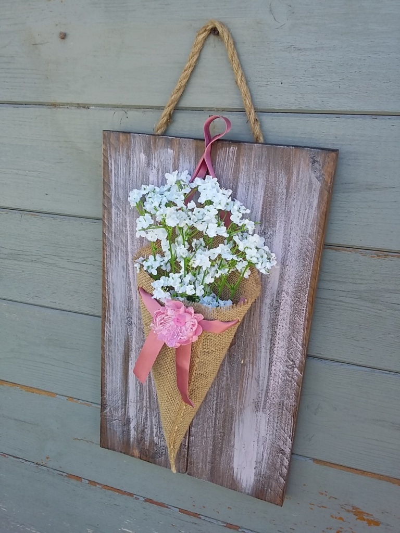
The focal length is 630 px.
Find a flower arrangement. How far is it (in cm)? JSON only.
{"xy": [192, 284], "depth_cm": 60.1}
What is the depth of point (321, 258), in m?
0.644
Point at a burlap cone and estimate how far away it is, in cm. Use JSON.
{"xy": [200, 359], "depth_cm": 63.0}
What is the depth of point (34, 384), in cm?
82.9
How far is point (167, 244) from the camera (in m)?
0.612
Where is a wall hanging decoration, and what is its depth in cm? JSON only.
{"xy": [208, 293], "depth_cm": 62.0}
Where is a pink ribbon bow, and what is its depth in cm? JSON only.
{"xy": [174, 336], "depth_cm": 59.2}
